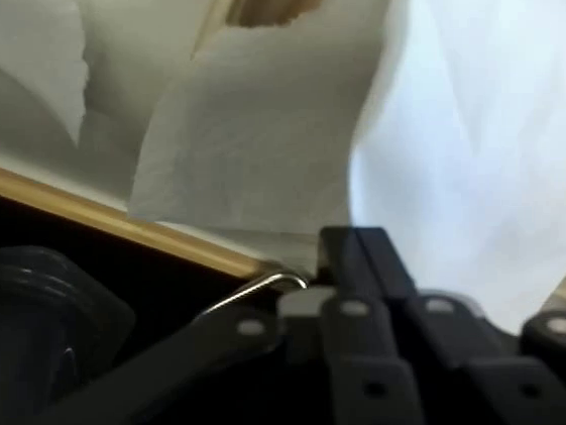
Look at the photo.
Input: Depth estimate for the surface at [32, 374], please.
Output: 28.3 cm
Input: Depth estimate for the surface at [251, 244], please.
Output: 33.8 cm
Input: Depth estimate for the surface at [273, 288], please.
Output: 34.6 cm
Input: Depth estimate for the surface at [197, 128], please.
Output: 24.8 cm
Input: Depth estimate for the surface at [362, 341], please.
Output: 11.8 cm
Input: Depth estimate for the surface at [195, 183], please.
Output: 26.5 cm
